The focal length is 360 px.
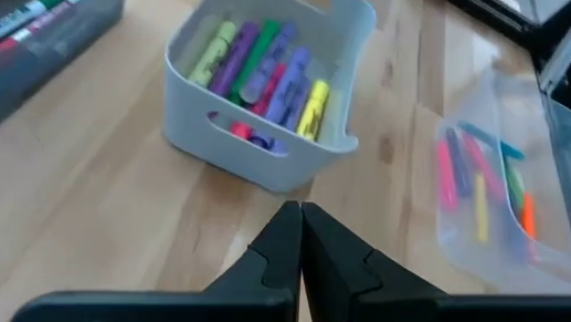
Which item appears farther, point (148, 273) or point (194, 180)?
point (194, 180)

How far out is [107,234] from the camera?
0.224m

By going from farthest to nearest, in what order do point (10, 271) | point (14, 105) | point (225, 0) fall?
point (225, 0) → point (14, 105) → point (10, 271)

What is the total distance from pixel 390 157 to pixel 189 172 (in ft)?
0.656

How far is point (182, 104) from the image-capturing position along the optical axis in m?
0.225

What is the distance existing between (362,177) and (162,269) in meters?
0.191

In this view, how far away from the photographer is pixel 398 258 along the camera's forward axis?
302 mm

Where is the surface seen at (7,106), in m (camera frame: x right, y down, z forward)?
(-0.185, -0.036, 0.229)

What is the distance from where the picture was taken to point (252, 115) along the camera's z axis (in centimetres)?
21.4

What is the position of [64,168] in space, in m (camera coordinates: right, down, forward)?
(-0.148, 0.005, 0.233)

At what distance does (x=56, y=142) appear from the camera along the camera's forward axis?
0.239 metres

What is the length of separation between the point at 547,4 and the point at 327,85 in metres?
0.547

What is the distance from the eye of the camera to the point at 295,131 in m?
0.305

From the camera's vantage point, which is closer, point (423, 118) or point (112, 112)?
point (112, 112)

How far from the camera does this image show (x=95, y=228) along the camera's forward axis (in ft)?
0.729

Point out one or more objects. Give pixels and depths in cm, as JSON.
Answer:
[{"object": "light grey bin", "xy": [270, 68], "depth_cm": 30.9}]

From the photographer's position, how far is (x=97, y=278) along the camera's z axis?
20.9 cm

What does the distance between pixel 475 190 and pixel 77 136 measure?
318 mm
